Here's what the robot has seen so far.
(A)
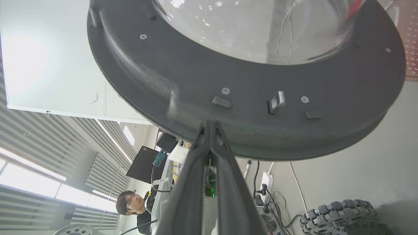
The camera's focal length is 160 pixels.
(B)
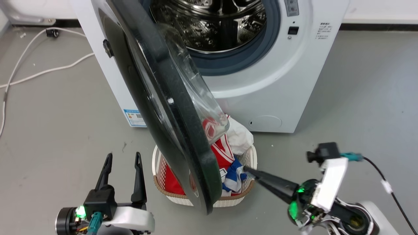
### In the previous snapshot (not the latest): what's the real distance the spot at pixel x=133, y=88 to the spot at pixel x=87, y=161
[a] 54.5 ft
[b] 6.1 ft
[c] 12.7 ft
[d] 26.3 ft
[c]

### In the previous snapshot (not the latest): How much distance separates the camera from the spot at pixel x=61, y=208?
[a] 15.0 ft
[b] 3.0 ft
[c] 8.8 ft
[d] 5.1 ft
[c]

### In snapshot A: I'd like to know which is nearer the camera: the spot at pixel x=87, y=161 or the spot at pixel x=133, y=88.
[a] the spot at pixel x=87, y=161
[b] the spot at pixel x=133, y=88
[b]

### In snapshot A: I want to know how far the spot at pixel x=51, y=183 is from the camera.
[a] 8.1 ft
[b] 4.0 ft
[a]

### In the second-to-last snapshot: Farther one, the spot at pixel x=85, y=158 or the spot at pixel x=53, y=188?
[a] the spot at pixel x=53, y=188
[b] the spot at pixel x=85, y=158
[b]

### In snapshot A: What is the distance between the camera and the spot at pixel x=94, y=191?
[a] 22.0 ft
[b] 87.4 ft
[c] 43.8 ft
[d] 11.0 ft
[d]

